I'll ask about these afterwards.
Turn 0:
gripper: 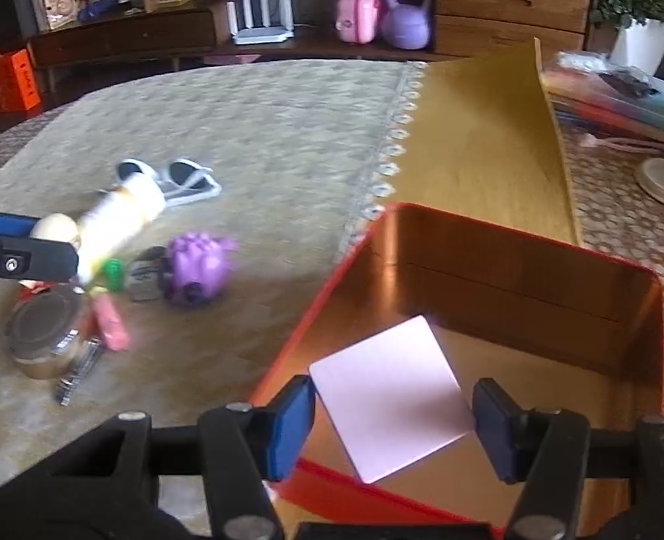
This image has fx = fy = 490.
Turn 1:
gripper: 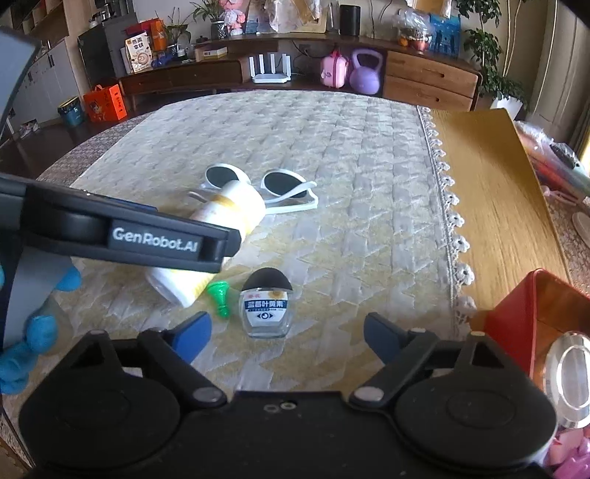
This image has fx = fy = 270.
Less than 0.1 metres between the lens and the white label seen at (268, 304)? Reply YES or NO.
NO

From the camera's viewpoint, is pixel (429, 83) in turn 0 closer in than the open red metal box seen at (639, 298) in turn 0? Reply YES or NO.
NO

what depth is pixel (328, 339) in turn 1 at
0.180 metres

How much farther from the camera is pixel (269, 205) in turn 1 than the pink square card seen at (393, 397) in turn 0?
0.127 metres

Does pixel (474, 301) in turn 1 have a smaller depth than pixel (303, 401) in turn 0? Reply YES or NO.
NO

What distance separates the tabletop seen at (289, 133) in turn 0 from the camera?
0.525 metres

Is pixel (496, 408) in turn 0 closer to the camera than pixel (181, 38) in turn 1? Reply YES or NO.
YES

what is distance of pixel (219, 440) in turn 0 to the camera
0.082 metres

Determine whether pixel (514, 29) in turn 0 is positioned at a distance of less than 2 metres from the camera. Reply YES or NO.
YES

